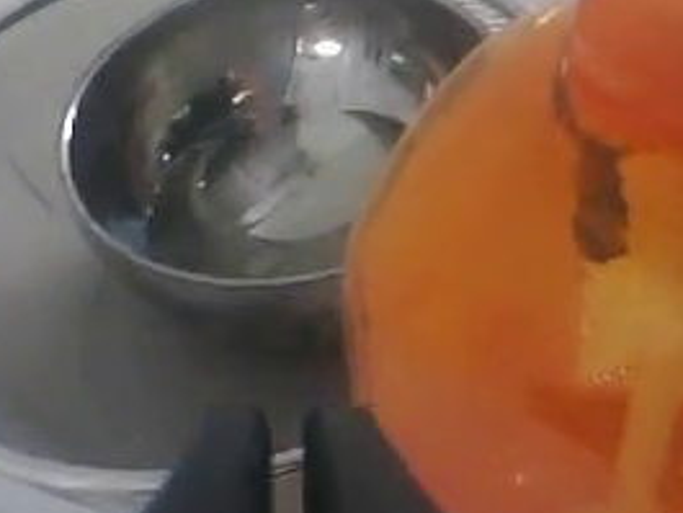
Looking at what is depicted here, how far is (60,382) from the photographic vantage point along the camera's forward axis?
373mm

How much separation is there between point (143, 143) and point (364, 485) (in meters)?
0.303

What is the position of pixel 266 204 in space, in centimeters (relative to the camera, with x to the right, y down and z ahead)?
(-2.3, -1.6, 38.9)

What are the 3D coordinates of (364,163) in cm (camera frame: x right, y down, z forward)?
(0.7, -2.9, 39.7)

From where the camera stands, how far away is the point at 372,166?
1.300ft

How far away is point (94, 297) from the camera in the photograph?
0.395 metres

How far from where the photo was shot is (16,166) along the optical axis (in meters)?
0.405

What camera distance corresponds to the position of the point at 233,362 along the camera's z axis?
0.367 meters

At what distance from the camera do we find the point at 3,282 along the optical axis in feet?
1.254

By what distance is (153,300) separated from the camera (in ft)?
1.159

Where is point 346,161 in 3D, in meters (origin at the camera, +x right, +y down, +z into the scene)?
(0.002, -0.030, 0.399)

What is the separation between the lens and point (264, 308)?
0.335m

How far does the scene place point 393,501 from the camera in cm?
9.6
